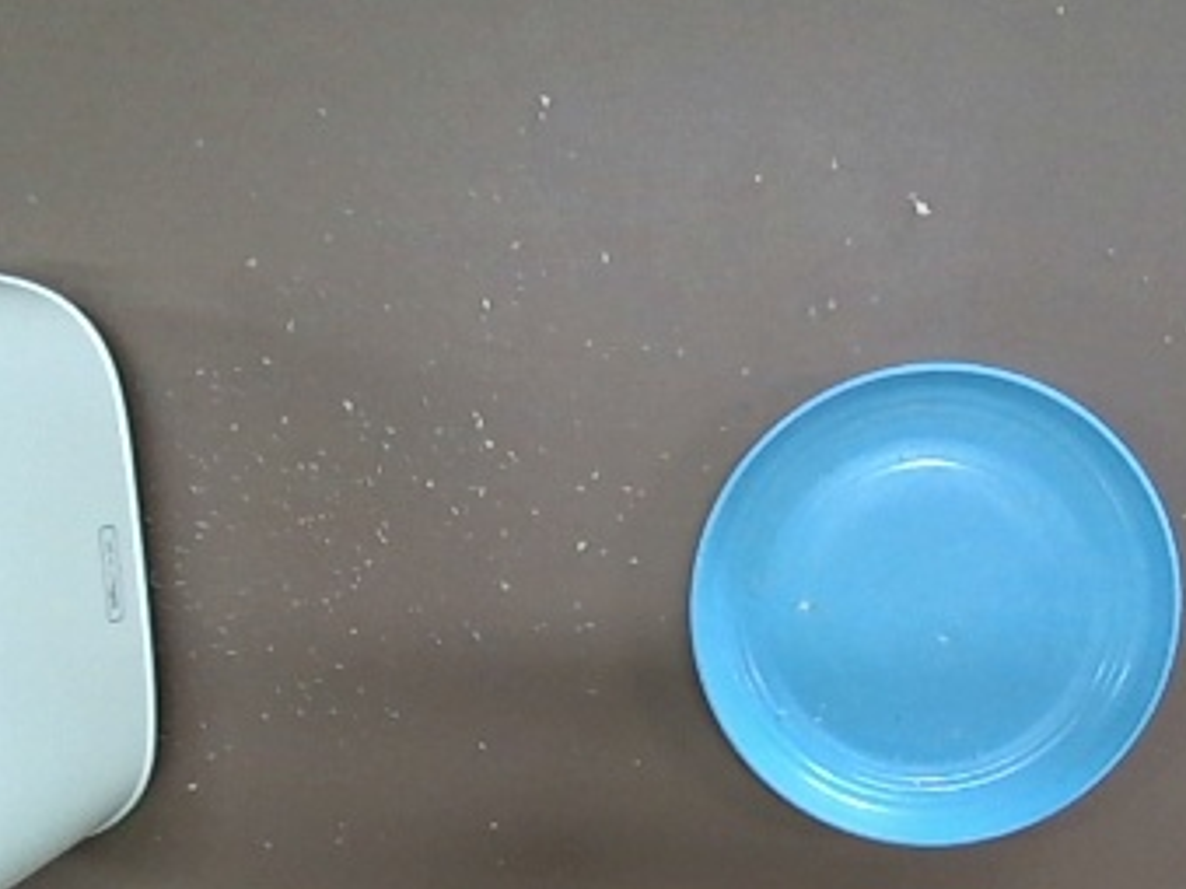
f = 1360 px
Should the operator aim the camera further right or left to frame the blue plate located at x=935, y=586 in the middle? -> right
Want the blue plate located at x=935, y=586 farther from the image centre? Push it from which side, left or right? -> left
